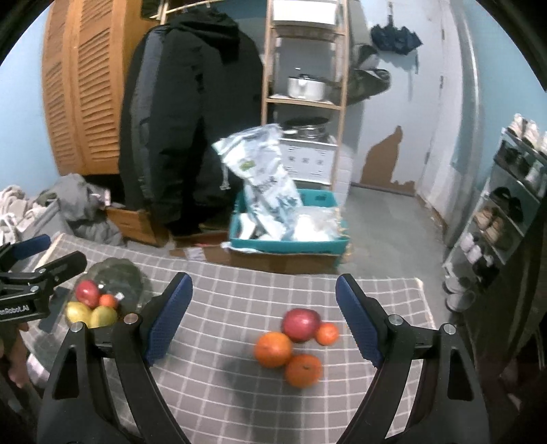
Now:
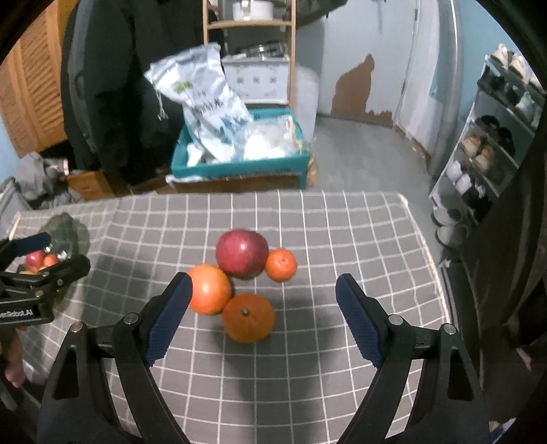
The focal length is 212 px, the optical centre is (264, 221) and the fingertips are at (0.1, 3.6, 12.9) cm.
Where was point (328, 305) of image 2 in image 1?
[357, 363]
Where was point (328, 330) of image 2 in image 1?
[357, 380]
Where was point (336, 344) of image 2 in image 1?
[362, 390]
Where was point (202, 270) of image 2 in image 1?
[274, 336]
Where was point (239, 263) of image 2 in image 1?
[302, 333]
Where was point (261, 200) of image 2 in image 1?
[312, 282]
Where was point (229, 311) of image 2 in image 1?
[293, 366]
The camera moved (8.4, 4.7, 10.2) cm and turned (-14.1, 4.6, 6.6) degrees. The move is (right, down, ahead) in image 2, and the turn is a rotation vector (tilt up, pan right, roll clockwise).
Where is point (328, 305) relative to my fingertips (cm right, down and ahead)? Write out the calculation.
Same point in image 1: (357, 363)
Lens distortion: too large to triangulate
Estimated depth ≈ 26.9 cm
Right of the camera ≈ 9.0 cm
Down from the camera ≈ 11.8 cm
From the fingertips = (right, down, depth) − fingertips = (9.0, 11.8, 26.9) − (0.1, 3.6, 12.9) = (8.9, 8.2, 14.0) cm
If I closed now, would that point be between the fingertips? no
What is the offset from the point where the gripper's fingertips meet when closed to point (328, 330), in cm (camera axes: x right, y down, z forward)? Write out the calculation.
Same point in image 1: (357, 380)
Lens distortion: too large to triangulate
Estimated depth ≈ 24.6 cm
Right of the camera ≈ 8.5 cm
Down from the camera ≈ 14.6 cm
From the fingertips = (right, down, depth) − fingertips = (8.5, 14.6, 24.6) − (0.1, 3.6, 12.9) = (8.4, 11.0, 11.7) cm
If I closed now, would that point be between the fingertips? no
